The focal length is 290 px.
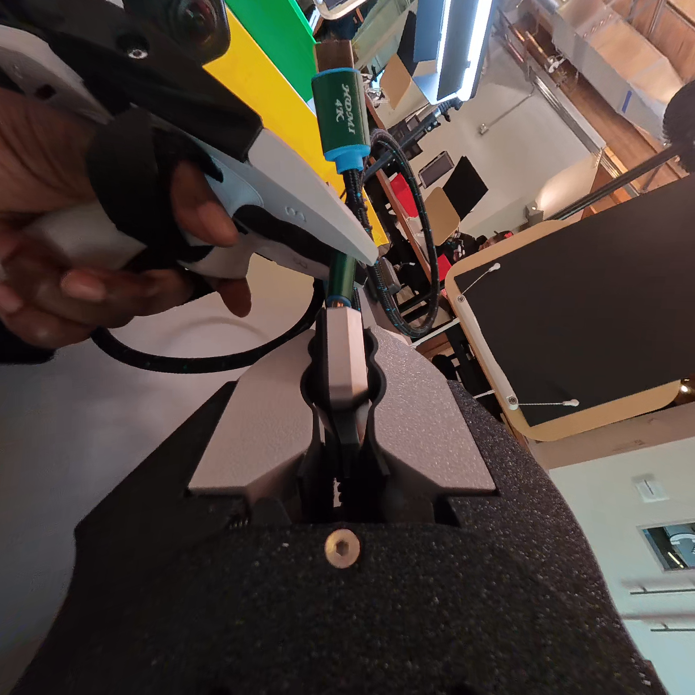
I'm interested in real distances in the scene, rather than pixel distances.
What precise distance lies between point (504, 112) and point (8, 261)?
250.08 inches

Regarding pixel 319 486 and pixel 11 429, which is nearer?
pixel 319 486

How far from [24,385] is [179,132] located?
0.143 meters

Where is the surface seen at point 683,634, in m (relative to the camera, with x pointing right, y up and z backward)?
(3.590, -3.057, -3.111)

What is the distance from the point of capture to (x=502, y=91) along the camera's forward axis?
181.72 inches

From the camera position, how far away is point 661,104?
2.358m

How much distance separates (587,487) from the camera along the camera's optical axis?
11.953 feet

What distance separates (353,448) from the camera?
3.70 inches

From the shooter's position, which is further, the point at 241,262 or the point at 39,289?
the point at 241,262

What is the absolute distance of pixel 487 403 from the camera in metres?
1.785

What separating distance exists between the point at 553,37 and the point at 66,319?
4.840 metres

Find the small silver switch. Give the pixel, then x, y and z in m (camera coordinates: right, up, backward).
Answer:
[346, 361], at (0.000, -0.004, -0.096)

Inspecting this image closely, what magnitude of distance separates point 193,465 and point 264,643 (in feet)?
0.128

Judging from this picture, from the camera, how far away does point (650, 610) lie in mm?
3260

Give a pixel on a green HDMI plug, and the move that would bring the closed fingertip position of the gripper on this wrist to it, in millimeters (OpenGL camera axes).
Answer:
[341, 276], offset (-1, 21, 25)

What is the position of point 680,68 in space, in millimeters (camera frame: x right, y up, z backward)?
(3328, 2789, -2916)

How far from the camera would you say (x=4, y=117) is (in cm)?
8.3

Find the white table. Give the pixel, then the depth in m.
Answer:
(113,432), 0.161 m

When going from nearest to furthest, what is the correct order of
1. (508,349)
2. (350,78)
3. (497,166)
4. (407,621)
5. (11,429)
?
(407,621) < (350,78) < (11,429) < (508,349) < (497,166)

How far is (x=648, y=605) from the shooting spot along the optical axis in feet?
10.737
